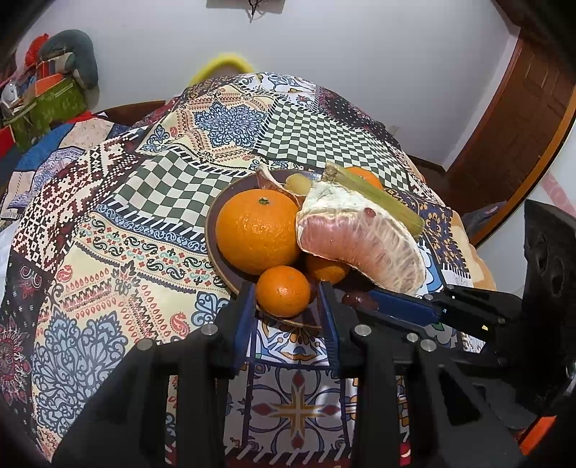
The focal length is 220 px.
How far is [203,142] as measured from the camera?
0.873 ft

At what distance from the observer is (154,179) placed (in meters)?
0.193

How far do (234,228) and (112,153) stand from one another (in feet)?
0.765

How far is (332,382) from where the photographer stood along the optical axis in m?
0.127

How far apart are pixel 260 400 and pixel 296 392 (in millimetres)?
24

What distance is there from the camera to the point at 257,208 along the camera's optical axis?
14.3 cm

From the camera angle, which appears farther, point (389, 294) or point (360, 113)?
point (360, 113)

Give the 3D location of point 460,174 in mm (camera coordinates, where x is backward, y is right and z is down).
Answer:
(-1559, 1620, -539)

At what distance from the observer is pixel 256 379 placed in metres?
0.117

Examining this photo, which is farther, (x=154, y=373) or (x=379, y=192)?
(x=379, y=192)

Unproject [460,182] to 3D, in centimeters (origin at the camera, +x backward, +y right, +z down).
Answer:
(-156.4, 161.1, -46.2)

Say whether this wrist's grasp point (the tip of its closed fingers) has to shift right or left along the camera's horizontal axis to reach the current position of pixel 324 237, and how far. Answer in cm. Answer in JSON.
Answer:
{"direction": "right", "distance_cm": 2.3}

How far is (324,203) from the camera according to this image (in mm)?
141

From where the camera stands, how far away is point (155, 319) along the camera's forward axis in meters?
0.123

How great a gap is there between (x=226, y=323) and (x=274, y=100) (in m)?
0.421

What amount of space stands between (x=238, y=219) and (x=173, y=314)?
0.263ft

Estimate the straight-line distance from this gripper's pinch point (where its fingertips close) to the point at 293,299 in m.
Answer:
0.007

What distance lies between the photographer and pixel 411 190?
340 mm

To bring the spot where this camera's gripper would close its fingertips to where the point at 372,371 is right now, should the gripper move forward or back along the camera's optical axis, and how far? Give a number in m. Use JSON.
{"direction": "back", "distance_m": 0.076}

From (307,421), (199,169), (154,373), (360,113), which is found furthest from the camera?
(360,113)

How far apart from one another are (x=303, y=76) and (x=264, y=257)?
1.348 meters

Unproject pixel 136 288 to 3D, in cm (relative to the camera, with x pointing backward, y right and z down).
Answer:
(-13.0, -11.1, 4.1)

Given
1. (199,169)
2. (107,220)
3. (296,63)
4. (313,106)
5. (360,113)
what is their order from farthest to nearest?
(296,63) → (360,113) → (313,106) → (199,169) → (107,220)

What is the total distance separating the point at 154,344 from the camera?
0.063m

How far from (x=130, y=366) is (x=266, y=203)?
123 mm

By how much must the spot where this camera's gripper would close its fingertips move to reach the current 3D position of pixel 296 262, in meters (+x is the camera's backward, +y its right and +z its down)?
(-0.032, 0.006, -0.013)

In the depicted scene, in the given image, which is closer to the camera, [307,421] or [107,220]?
[307,421]
